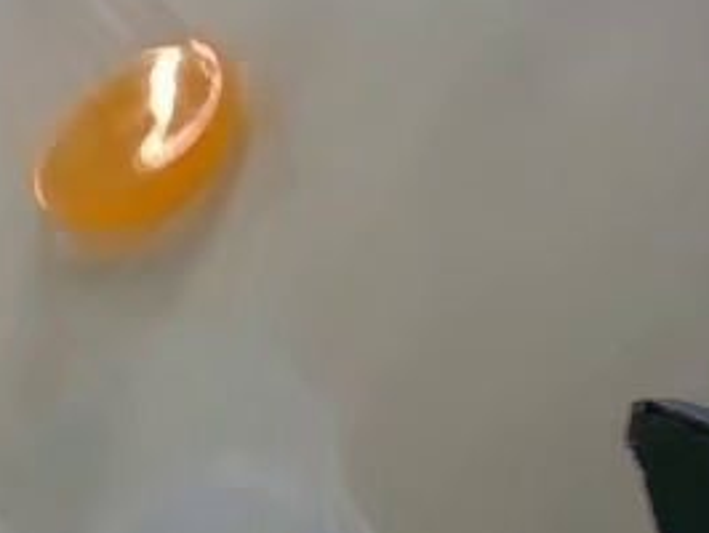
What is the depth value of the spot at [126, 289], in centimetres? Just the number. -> 42.0
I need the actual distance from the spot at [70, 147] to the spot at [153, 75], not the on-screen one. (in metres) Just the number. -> 0.052
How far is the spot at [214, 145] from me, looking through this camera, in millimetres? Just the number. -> 450
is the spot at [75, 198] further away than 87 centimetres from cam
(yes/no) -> No
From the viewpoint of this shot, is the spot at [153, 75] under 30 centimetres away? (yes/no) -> No
